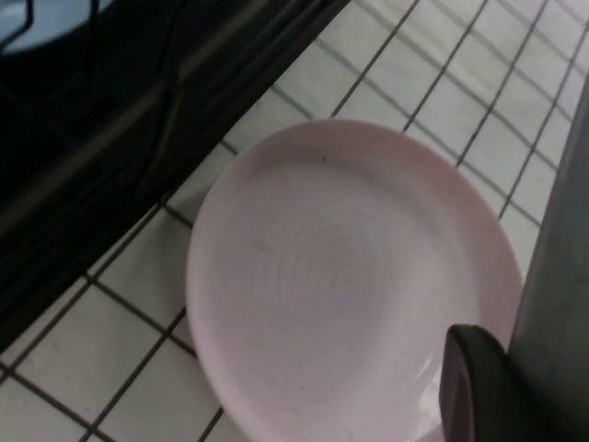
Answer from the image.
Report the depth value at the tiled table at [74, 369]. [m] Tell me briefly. About 0.243 meters from the camera.
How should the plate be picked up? Grip it gently by the rim and keep it steady so it doesn't slip or knock against the tiles.
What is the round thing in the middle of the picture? It is a pale pink plate.
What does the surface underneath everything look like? It is covered in white square tiles with dark lines between them.
